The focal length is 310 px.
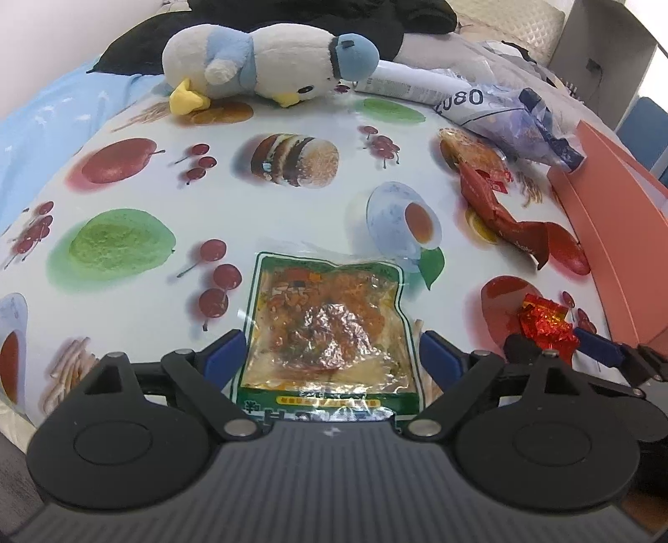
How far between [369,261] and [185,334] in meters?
0.13

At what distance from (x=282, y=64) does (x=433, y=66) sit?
14.62 inches

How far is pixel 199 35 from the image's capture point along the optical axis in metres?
0.26

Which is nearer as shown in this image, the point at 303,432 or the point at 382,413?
the point at 303,432

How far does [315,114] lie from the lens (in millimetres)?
367

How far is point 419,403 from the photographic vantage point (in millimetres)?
148

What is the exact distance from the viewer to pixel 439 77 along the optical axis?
421 mm

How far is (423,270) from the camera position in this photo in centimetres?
23.1

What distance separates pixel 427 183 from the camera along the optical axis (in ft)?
1.02

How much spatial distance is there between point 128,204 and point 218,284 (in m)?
0.12

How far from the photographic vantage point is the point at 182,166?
26.1 centimetres

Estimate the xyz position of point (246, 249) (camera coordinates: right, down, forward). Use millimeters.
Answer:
(-60, -9, 211)

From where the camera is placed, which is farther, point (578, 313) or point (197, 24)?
point (197, 24)

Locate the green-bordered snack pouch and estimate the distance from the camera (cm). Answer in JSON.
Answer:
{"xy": [329, 329], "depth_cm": 17.5}

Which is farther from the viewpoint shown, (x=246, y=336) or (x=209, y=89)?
(x=209, y=89)

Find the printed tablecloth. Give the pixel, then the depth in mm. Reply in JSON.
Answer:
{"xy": [292, 200], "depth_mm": 256}

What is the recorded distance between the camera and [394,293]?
0.20 meters

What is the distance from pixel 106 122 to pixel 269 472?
17.43 inches

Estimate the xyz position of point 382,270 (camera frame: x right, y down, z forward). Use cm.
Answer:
(3.3, 0.5, 20.9)
